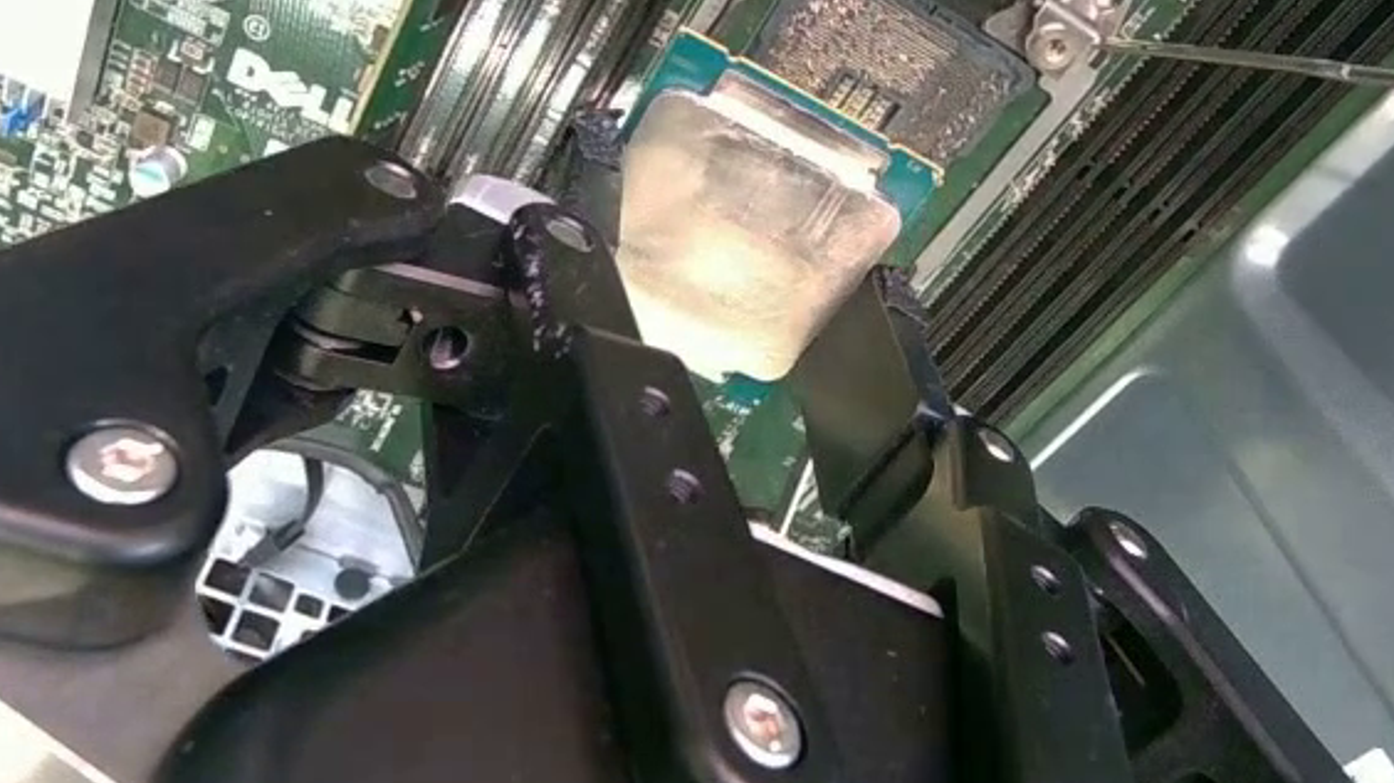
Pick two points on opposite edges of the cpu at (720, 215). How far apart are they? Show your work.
True span ≈ 4.1 cm
Opposite edges: (620, 160), (854, 288)
Apparent span = √((854 - 620)² + (288 - 160)²) = 267 px
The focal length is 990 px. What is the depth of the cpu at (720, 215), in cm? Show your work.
Depth = focal length × true span / apparent span = 990 × 4.1 / 267 = 15.2 cm
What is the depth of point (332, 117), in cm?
20.1
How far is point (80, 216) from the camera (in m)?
0.214
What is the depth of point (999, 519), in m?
0.101
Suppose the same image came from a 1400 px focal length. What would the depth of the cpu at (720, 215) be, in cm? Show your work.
Depth = focal length × true span / apparent span = 1400 × 4.1 / 267 = 21.5 cm
